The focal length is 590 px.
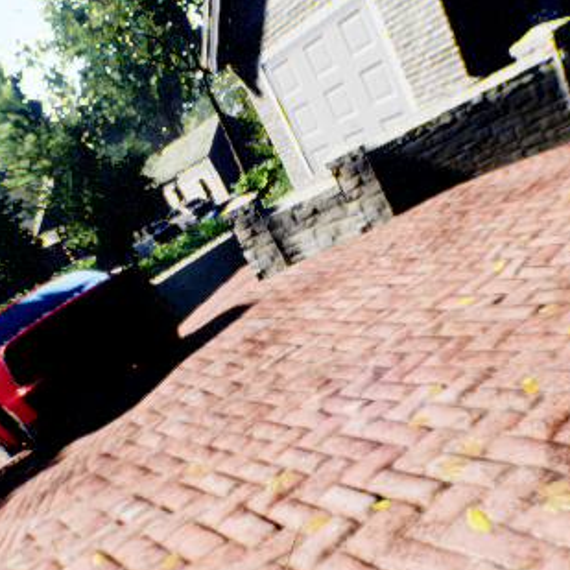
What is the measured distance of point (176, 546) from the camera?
2.76m

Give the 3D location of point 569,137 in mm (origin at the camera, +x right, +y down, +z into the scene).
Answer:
(2946, -1503, 6364)

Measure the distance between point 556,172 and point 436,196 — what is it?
135cm

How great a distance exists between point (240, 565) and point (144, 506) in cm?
109

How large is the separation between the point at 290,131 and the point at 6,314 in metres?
8.39

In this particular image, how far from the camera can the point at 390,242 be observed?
5.77 metres

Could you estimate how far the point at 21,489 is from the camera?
5.17 metres

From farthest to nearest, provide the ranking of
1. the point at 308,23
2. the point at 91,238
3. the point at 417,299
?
the point at 91,238
the point at 308,23
the point at 417,299

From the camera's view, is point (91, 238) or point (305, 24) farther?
point (91, 238)

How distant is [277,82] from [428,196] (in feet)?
23.7

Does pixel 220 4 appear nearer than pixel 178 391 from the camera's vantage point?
No

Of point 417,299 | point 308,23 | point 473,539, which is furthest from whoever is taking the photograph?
point 308,23

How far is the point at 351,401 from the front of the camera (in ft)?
10.6

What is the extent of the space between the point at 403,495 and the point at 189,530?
115cm

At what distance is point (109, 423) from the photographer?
5392mm

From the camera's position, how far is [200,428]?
3.92m

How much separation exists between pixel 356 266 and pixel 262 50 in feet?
27.4

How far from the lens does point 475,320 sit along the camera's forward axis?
3.41m

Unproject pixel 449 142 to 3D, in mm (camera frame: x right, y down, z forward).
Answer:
(1715, -1461, 6392)

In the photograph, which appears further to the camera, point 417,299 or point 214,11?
point 214,11

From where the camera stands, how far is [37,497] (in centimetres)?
447

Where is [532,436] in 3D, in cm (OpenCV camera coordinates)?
(96, 60, 228)

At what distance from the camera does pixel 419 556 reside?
1.99 meters
